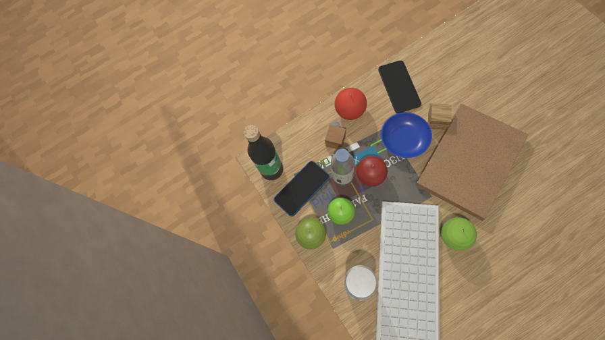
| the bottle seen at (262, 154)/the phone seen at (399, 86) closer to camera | bottle |
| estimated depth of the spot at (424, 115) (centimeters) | 101 |
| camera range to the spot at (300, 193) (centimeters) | 96 |
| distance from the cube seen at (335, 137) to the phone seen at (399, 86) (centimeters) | 23 |
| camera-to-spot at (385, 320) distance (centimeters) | 84 |
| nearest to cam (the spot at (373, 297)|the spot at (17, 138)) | spot at (373, 297) |
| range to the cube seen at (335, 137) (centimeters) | 97 |
